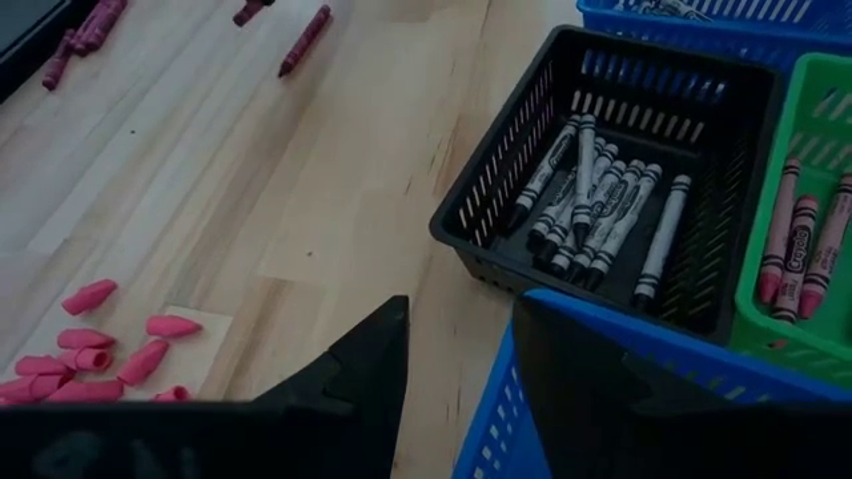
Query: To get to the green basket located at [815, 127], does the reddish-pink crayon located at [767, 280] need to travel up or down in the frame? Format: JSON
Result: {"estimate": "up"}
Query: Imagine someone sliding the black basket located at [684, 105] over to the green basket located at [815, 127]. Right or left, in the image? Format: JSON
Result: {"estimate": "right"}
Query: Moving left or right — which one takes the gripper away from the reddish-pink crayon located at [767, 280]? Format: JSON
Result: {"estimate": "left"}
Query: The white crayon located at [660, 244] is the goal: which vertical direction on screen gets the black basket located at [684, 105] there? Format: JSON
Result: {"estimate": "down"}
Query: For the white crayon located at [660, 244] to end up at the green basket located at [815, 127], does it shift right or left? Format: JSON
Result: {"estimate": "right"}
